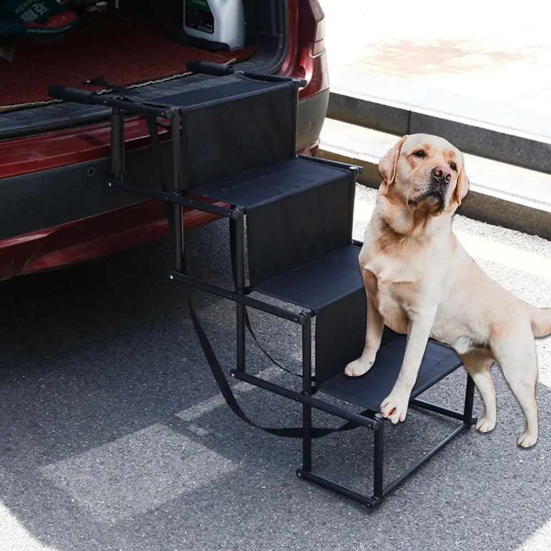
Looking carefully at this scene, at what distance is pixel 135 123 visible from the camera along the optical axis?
3.31 m

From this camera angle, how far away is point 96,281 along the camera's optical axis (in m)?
4.18

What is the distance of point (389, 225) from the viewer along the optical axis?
8.61 ft

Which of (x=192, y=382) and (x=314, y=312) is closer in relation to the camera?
(x=314, y=312)

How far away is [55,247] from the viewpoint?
318 cm

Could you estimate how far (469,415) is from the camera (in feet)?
10.4

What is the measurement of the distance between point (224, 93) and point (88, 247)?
684mm

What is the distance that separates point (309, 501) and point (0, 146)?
1429 mm

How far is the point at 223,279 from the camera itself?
4223mm

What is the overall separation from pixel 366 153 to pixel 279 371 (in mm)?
2232

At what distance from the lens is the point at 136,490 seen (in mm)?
2885

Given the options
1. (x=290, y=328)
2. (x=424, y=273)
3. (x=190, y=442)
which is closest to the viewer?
(x=424, y=273)

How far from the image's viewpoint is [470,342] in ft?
9.23

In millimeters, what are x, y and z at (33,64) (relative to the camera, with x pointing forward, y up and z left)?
(4211, 907, 1039)

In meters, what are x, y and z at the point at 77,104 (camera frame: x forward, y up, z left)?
(3.35, 0.58, 0.68)

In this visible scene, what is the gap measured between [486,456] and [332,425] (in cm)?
51

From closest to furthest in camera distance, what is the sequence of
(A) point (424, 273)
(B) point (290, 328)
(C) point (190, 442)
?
(A) point (424, 273), (C) point (190, 442), (B) point (290, 328)

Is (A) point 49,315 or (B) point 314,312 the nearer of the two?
(B) point 314,312

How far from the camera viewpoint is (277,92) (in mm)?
3264

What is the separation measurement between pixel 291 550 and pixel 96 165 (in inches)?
53.5

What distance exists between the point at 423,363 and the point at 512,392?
0.28 m

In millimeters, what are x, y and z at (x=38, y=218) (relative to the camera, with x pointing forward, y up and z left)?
(3037, 176, 736)

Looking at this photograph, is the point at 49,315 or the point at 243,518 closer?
the point at 243,518
